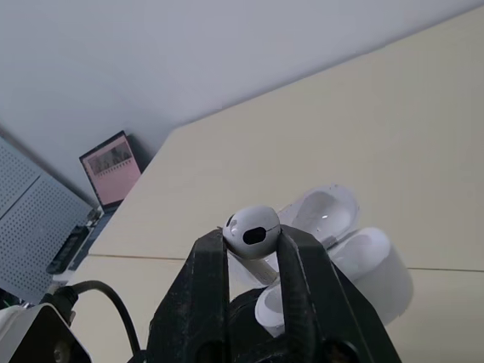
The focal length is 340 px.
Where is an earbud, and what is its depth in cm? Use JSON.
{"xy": [251, 231], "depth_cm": 9.4}
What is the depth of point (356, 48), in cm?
57.1
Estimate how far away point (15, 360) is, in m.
0.119
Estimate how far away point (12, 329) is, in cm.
13.3
